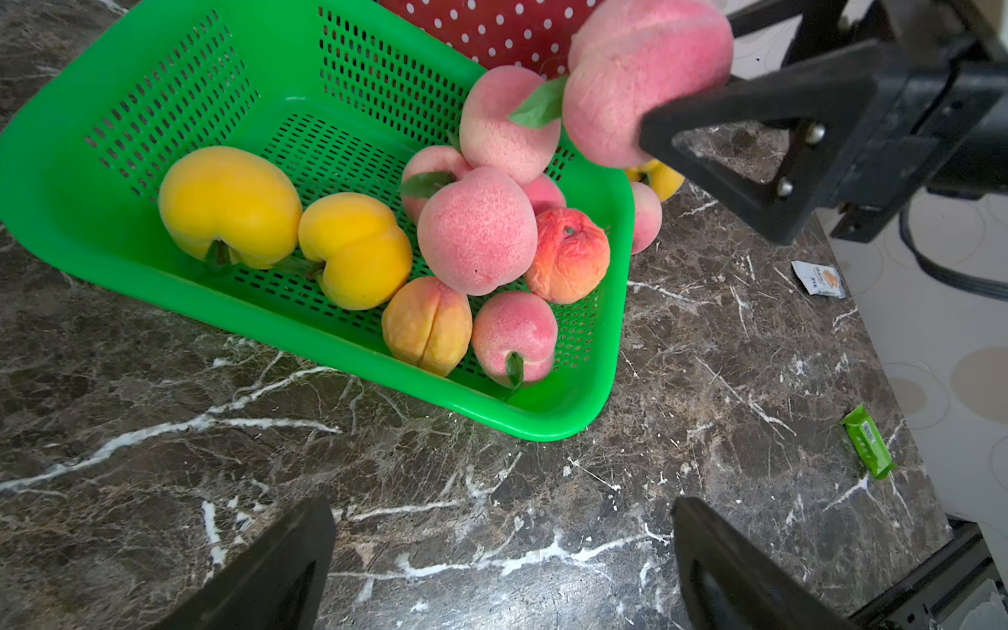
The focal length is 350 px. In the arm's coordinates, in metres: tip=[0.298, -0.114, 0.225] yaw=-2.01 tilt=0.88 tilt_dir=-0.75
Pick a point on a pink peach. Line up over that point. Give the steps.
Pink peach: at (502, 145)
Going straight down, the gripper lands at: (408, 473)
Offset right in the image ≈ 0.036 m
Offset up in the image ≈ 0.211 m
Image right, in the arm's axes = (cos(yaw), sin(yaw)) = (cos(-2.01), sin(-2.01)) = (-0.425, -0.905)
Image up, in the arm's axes = (-sin(yaw), cos(yaw)) = (0.905, -0.425)
Move = offset right × image right + offset up × image up = 0.036 × (-0.425, -0.905) + 0.211 × (0.905, -0.425) = (0.176, -0.122) m
Goal = tip + move = (0.298, -0.114) + (0.176, -0.122) = (0.474, -0.236) m
Distance to move = √(0.176² + (-0.122)²) = 0.214 m
Lined up to begin with (within 0.02 m)? 0.214 ≥ 0.02, so no
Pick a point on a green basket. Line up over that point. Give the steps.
Green basket: at (327, 88)
Going straight down, the gripper lands at: (408, 473)
Offset right in the image ≈ -0.105 m
Offset up in the image ≈ 0.323 m
Image right, in the arm's axes = (cos(yaw), sin(yaw)) = (cos(-2.01), sin(-2.01)) = (-0.425, -0.905)
Image up, in the arm's axes = (-sin(yaw), cos(yaw)) = (0.905, -0.425)
Move = offset right × image right + offset up × image up = -0.105 × (-0.425, -0.905) + 0.323 × (0.905, -0.425) = (0.337, -0.042) m
Goal = tip + move = (0.298, -0.114) + (0.337, -0.042) = (0.635, -0.156) m
Distance to move = √(0.337² + (-0.042)²) = 0.340 m
Lined up to begin with (within 0.02 m)? 0.340 ≥ 0.02, so no
